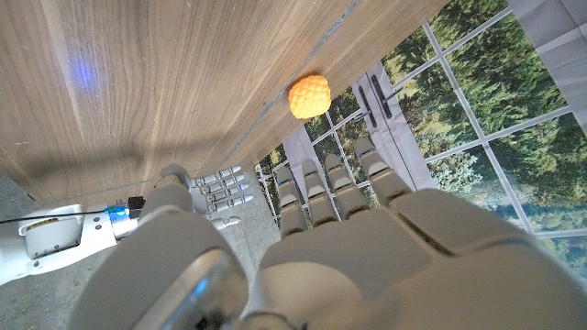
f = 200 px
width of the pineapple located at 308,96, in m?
0.095 m

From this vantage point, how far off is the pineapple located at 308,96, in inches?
17.6 in

